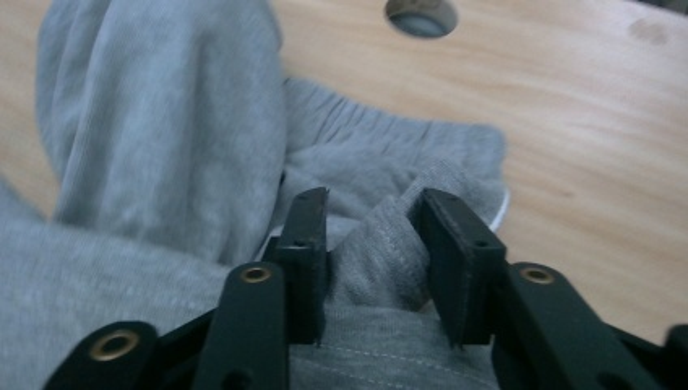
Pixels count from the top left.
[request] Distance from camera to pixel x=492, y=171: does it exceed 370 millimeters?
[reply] No.
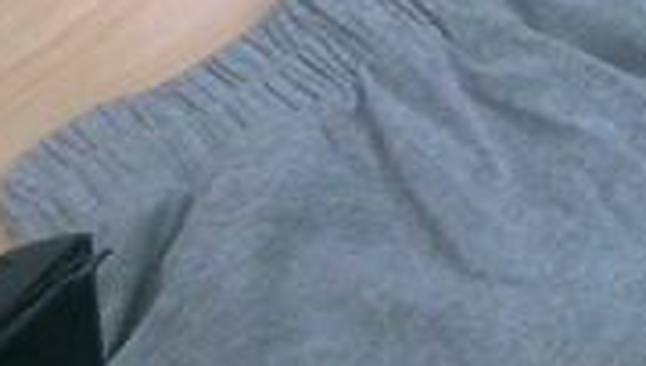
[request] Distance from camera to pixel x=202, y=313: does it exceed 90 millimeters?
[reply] Yes.
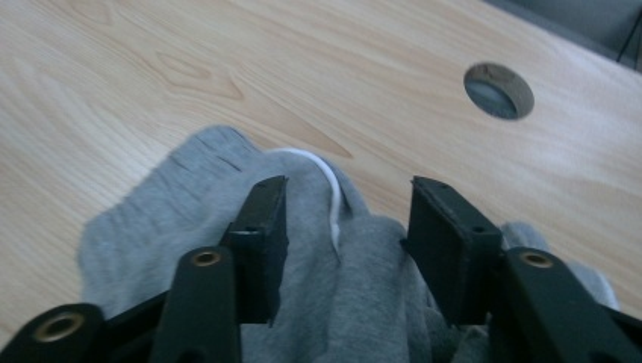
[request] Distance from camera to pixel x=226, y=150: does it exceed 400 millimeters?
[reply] No.
